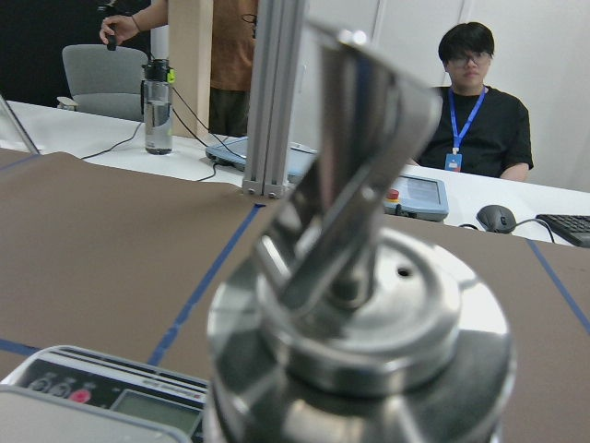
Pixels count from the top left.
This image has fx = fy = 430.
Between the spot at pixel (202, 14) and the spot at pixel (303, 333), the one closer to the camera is the spot at pixel (303, 333).
